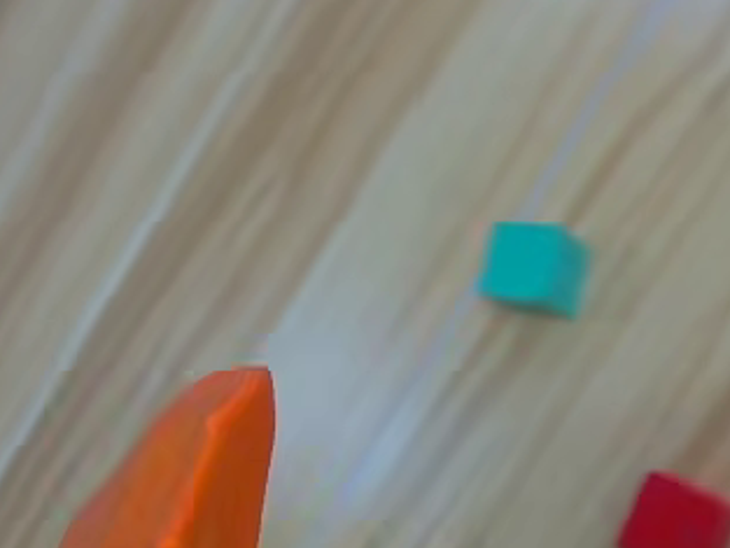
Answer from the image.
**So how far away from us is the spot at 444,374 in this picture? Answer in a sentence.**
Measured from the camera, the spot at 444,374 is 20.3 inches away.

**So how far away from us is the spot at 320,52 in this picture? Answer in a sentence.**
Measured from the camera, the spot at 320,52 is 24.7 inches away.

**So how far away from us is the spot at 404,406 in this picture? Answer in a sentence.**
Measured from the camera, the spot at 404,406 is 20.7 inches away.

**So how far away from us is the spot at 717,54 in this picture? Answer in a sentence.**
Measured from the camera, the spot at 717,54 is 18.7 inches away.

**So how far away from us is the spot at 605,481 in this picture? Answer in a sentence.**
Measured from the camera, the spot at 605,481 is 17.7 inches away.

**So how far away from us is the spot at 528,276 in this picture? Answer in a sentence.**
Measured from the camera, the spot at 528,276 is 18.0 inches away.

